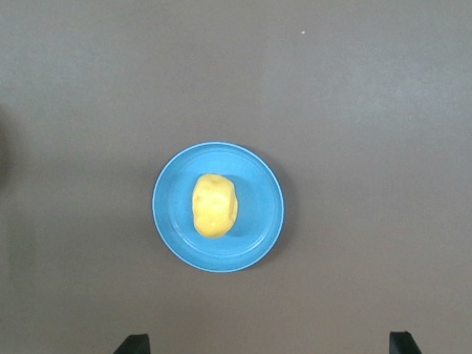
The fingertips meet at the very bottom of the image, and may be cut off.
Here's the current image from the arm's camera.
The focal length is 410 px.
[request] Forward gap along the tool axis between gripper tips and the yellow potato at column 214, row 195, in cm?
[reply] 40.1 cm from the fingertips.
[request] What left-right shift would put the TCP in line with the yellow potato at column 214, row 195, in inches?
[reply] Roughly 3.9 in left for the yellow potato at column 214, row 195.
